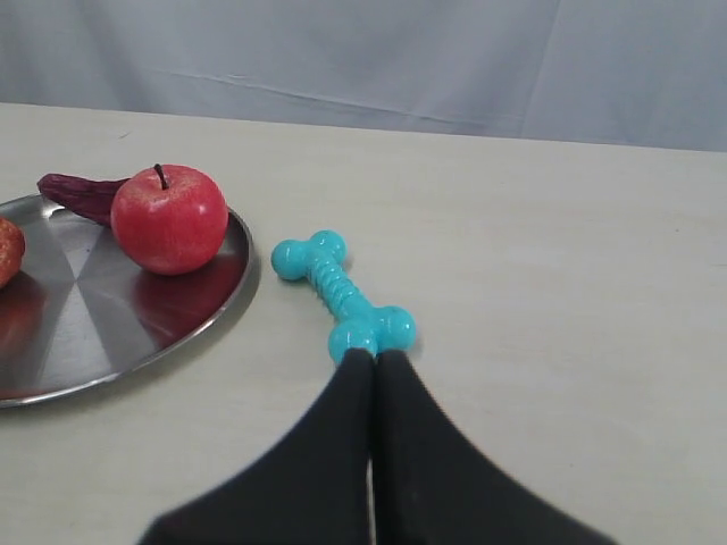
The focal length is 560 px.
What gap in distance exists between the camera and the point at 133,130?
27.30 inches

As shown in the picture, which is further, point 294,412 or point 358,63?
point 358,63

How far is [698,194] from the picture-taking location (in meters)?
0.57

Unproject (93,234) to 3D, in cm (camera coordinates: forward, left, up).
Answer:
(48.9, 23.2, 1.4)

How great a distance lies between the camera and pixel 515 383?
361 millimetres

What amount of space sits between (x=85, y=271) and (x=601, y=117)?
910 millimetres

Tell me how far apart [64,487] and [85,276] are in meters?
0.19

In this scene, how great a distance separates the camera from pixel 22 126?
69.8 centimetres

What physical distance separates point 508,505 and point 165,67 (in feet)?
3.77

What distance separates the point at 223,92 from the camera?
3.598ft

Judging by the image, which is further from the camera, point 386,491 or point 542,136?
point 542,136

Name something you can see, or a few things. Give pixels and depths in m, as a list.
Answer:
- plate (80, 352): 0.371 m
- bone (342, 293): 0.384 m

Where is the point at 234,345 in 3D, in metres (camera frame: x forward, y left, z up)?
(0.386, 0.088, -0.066)

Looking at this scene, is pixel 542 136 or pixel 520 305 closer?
pixel 520 305

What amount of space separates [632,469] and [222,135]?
1.823ft

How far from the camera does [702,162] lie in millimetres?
638

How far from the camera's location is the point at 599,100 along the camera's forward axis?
1006 millimetres

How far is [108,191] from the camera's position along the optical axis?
0.49m
